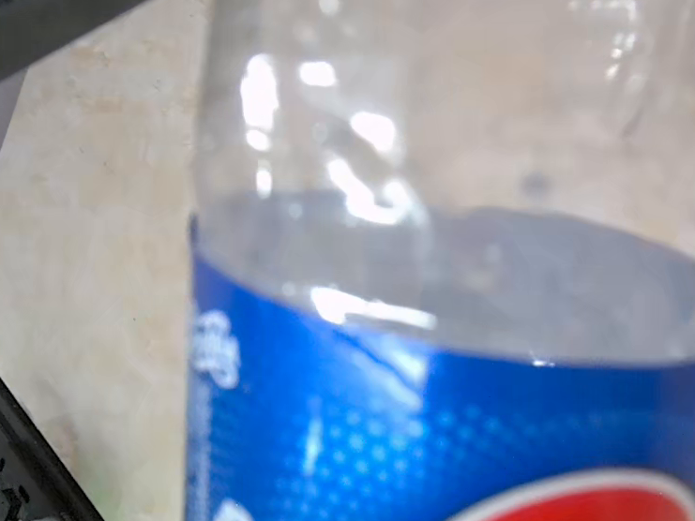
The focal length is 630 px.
<question>In three-dimensional space, how far apart are the surface at (x=133, y=245) and the surface at (x=146, y=369)?</question>
<answer>0.078 metres.</answer>
<question>Range to the surface at (x=52, y=243)?</question>
<answer>0.485 metres.</answer>
<question>Find the distance between the surface at (x=59, y=261) and the camera.</question>
<answer>0.478 metres.</answer>
<question>Estimate how far the surface at (x=62, y=468) lies from the surface at (x=59, y=261) in the physical scene.</question>
<answer>0.139 metres.</answer>
<question>So how far away from us is the surface at (x=133, y=245) in this picture?</question>
<answer>0.432 metres.</answer>
<question>distance the surface at (x=140, y=264) and the surface at (x=52, y=243)</question>
<answer>0.100 metres.</answer>
<question>How far from the camera would you say the surface at (x=146, y=369) is?</question>
<answer>0.410 metres.</answer>
<question>From where this photo was taken, how far away is the surface at (x=143, y=163)?</question>
<answer>0.437 metres.</answer>
